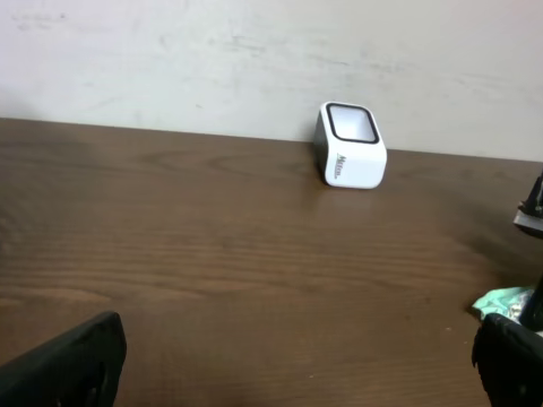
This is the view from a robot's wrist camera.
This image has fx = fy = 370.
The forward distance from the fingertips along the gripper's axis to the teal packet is 21cm.
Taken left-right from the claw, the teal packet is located 20cm to the right.
